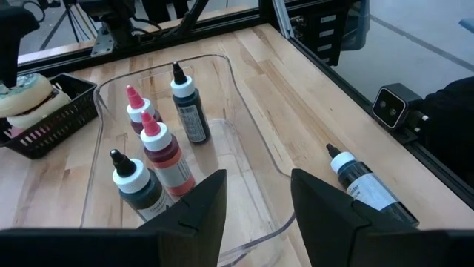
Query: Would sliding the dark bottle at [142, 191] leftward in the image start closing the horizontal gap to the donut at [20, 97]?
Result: Yes
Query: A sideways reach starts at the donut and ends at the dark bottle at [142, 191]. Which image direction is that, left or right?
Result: Right
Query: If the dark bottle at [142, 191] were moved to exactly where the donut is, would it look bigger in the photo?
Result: No
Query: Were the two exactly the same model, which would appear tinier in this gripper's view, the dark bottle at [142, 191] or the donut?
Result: The donut
